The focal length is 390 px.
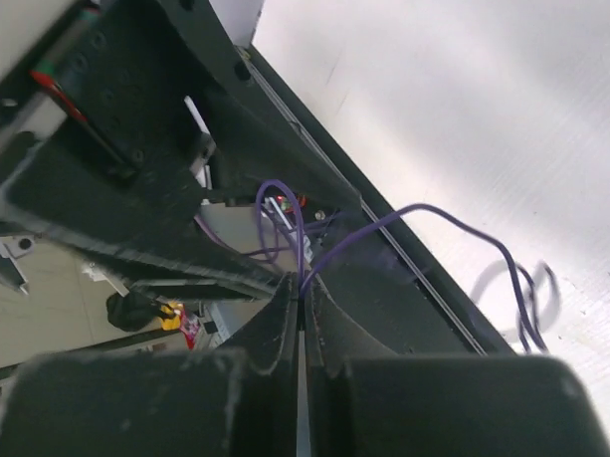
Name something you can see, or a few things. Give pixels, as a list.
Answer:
- strands (435, 209)

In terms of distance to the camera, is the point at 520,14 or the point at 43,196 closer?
the point at 43,196

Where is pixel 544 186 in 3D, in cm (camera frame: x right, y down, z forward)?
(19.2, -3.4, 30.9)

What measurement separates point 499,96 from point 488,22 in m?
0.064

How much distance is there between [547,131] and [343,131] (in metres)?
0.235

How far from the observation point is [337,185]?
182 millimetres

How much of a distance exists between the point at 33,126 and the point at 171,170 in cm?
5.6

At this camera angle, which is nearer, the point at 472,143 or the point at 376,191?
the point at 472,143

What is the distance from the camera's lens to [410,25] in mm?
394

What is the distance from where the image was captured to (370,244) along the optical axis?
1.520 ft

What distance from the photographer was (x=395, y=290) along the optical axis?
1.437ft

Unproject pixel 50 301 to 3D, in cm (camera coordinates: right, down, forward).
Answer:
(-182.1, 51.9, 274.7)

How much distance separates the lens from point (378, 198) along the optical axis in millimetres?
451

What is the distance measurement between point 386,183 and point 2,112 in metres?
0.373

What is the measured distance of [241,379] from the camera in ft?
0.112

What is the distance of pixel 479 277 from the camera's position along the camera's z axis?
14.19 inches

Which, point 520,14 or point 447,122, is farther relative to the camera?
point 447,122

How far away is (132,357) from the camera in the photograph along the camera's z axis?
3.3 cm
